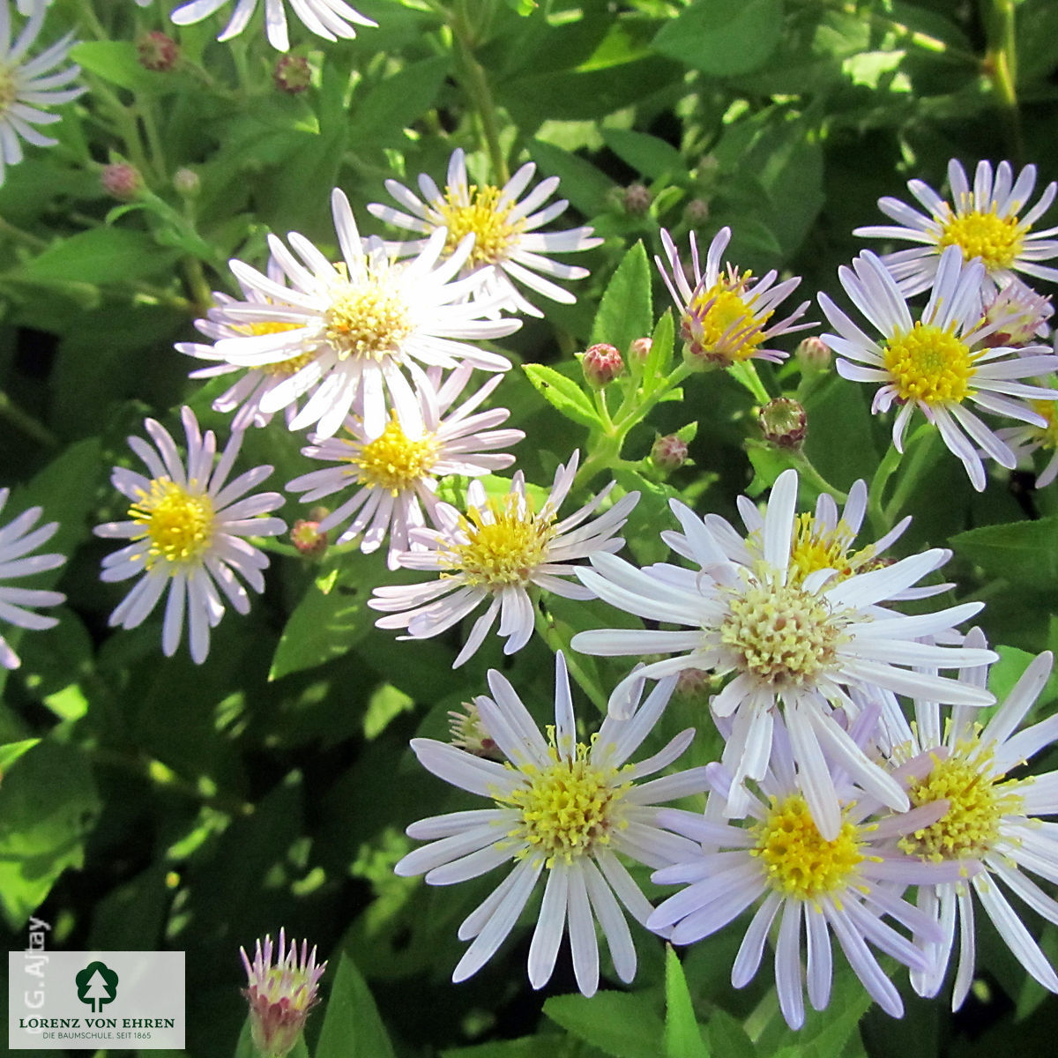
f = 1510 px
Looking at the picture, what's the actual width of the white daisy-like flower at pixel (784, 644)?
=> A grasp on the white daisy-like flower at pixel (784, 644) requires a jaw opening of about 1.3 inches.
In this picture, how far from the camera is the yellow disc floret at pixel (566, 805)?
=> Relative to the camera, the yellow disc floret at pixel (566, 805) sits at a depth of 5.0 inches.
What's the yellow disc floret at pixel (566, 805)'s width?
=> Measured across, the yellow disc floret at pixel (566, 805) comes to 0.3 inches.
